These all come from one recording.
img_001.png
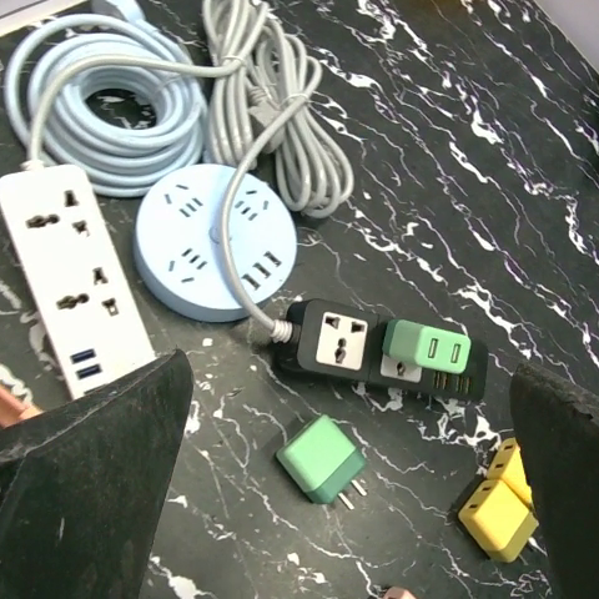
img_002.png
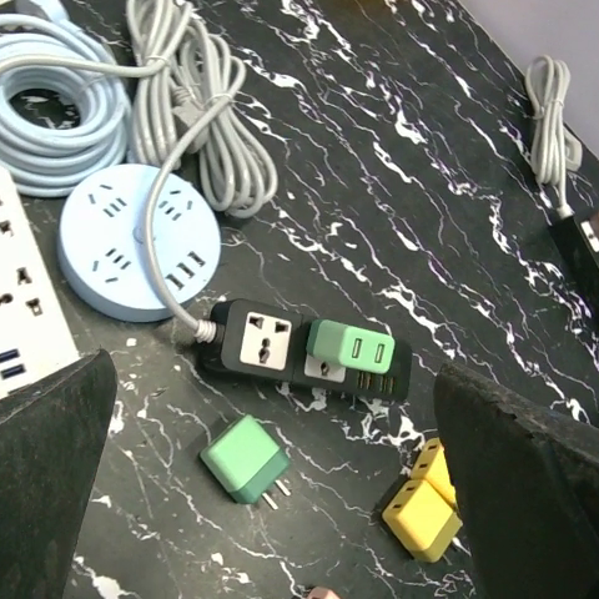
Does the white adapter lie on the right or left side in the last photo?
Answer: Left
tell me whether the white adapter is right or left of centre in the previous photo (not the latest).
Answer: Left
